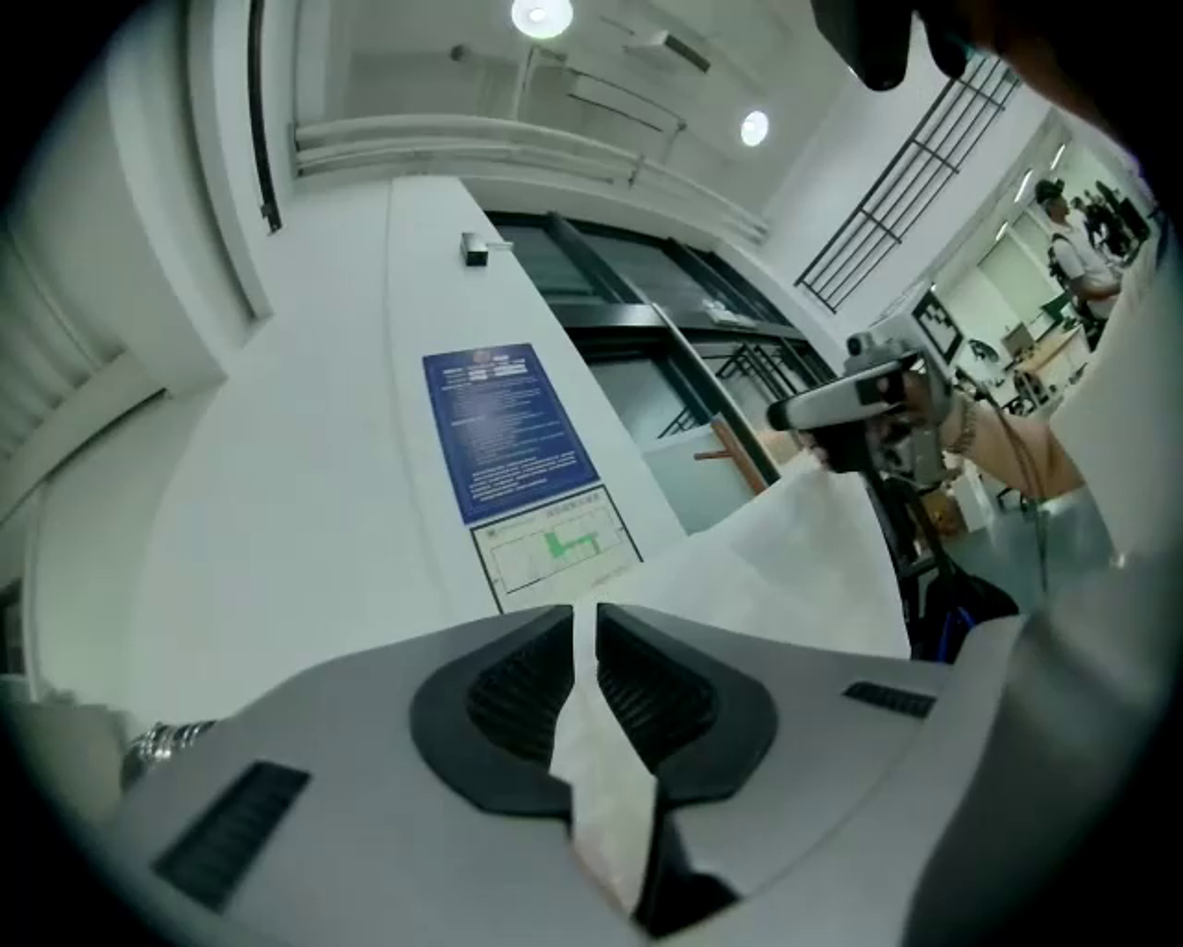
For a 100 mm opening, is the blue printed notice near [514, 452] narrow enough? -> no
How far into the scene is the blue printed notice near [514, 452], counting from the camera? Use mm. -> 588 mm
